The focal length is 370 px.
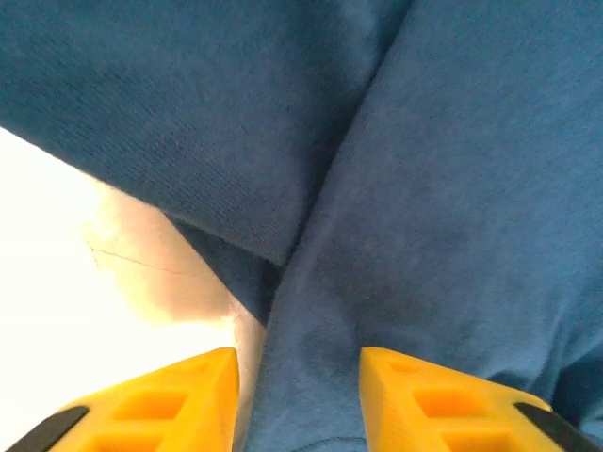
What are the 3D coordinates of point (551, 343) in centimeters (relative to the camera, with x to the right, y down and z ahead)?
(9.0, 4.1, 12.9)

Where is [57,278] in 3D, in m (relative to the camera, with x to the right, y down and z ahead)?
(-0.057, 0.012, 0.088)

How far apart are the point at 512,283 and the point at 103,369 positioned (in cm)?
12.3

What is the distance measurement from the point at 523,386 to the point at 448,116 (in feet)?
0.344

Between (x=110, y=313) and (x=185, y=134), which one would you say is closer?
(x=185, y=134)

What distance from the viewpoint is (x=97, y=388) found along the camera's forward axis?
102 millimetres

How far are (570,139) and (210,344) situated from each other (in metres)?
0.118

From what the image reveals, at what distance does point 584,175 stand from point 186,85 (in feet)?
0.377

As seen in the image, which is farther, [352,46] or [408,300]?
[408,300]

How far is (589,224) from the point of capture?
0.117 m

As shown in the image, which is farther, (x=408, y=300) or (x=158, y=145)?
(x=408, y=300)

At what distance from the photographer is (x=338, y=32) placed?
7.7 centimetres

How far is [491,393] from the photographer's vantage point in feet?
0.217

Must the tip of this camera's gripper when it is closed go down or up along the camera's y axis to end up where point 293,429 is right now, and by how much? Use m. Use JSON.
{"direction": "down", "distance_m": 0.030}

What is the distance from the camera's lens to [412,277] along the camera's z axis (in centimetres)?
10.3

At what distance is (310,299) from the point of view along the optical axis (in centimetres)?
9.7

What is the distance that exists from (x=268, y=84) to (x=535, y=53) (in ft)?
0.224

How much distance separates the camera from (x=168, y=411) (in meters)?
0.071

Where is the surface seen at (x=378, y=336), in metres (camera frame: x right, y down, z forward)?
(0.024, 0.032, 0.108)

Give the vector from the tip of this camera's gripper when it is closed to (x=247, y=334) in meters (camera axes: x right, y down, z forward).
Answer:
(-0.015, -0.004, 0.014)

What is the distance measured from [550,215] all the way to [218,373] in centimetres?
10.6

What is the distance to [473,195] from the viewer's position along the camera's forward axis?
10.1cm

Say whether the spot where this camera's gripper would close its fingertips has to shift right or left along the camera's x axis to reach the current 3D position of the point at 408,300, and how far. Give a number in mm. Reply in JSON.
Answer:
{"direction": "right", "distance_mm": 31}

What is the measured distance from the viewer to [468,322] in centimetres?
11.3

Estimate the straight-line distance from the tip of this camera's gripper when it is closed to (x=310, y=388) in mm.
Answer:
22
